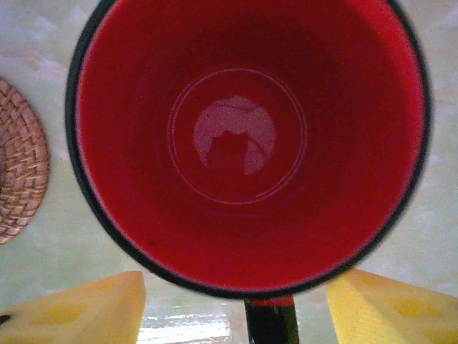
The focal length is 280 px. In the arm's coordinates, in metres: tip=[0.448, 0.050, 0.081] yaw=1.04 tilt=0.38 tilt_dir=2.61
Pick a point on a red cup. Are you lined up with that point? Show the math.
Red cup: pixel (247, 144)
Spot straight below the gripper: (235, 230)
Offset right in the picture ≈ 0.007 m
Offset up in the picture ≈ 0.048 m
Picture right, in the arm's axes = (cos(yaw), sin(yaw)) = (cos(1.04), sin(1.04)) = (0.506, 0.862)
Picture up, in the arm's axes = (-sin(yaw), cos(yaw)) = (-0.862, 0.506)
Move = offset right · picture right + offset up · picture up = 0.007 · (0.506, 0.862) + 0.048 · (-0.862, 0.506) = (-0.038, 0.030) m
Goal = tip + move = (0.448, 0.050) + (-0.038, 0.030) = (0.410, 0.080) m
Distance to move = √((-0.038)² + 0.030²) = 0.048 m
Lined up (within 0.02 m)? 0.048 ≥ 0.02, so no
